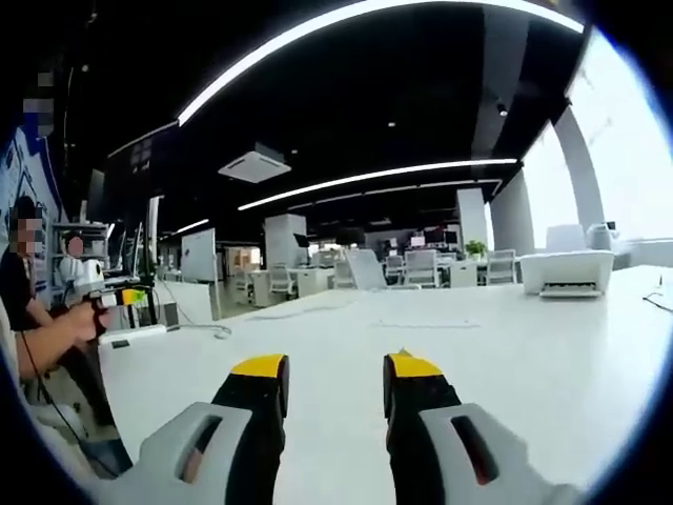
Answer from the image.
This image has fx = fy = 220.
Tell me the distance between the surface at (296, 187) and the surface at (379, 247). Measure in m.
I get 2.563 m.
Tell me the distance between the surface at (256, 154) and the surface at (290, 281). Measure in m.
I get 2.308 m.
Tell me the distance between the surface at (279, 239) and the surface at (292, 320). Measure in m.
I get 4.844 m.
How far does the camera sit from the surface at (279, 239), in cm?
It's roughly 529.9 cm from the lens.
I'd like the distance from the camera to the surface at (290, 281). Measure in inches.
158.3 in from the camera.
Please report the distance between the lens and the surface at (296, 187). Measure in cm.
Its depth is about 466.2 cm.
